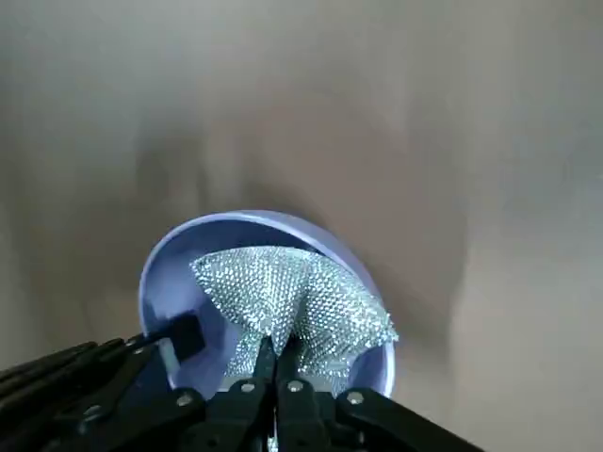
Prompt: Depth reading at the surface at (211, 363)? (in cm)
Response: Roughly 23.0 centimetres

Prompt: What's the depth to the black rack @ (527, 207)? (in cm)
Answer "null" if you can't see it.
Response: null

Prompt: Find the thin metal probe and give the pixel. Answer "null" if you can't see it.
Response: null

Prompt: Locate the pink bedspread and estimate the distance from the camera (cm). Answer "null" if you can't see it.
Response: null

